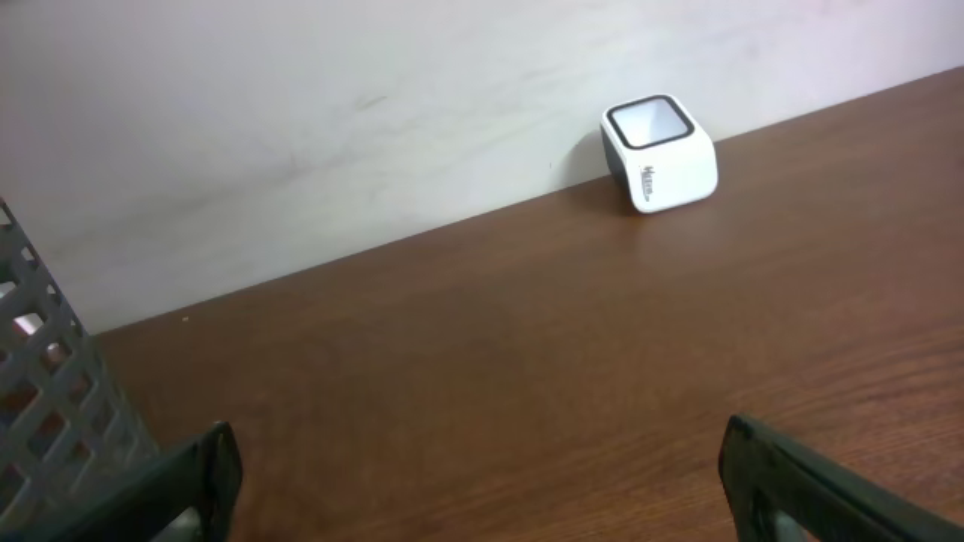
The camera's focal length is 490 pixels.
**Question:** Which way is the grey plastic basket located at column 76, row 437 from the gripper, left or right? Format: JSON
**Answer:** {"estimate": "left"}

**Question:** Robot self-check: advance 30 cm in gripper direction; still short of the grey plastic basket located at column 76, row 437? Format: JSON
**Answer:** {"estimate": false}

